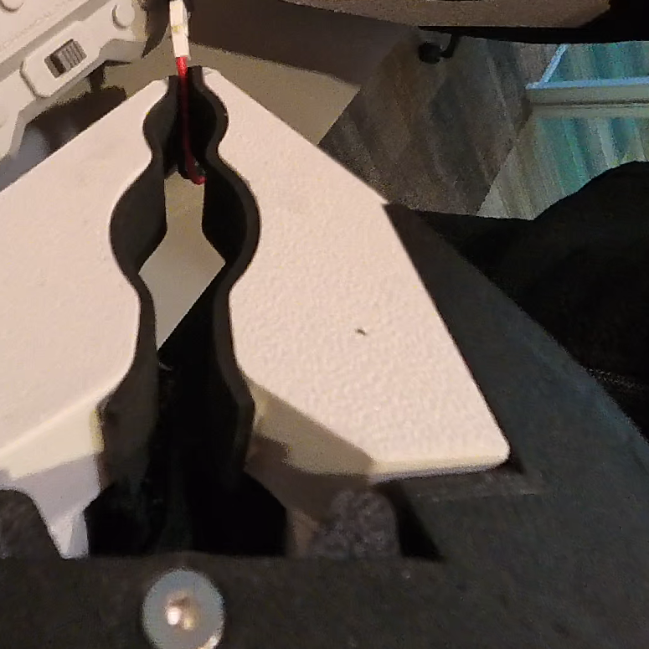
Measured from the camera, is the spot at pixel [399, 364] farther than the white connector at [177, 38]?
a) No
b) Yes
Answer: a
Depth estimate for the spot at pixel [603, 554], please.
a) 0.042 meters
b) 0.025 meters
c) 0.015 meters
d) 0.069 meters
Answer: d
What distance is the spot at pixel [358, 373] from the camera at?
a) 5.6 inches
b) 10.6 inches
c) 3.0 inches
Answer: c
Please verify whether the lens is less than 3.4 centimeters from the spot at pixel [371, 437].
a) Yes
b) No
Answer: b
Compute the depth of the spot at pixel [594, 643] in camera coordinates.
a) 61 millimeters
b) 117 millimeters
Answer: a
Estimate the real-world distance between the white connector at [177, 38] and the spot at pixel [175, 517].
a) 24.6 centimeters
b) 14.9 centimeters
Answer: b
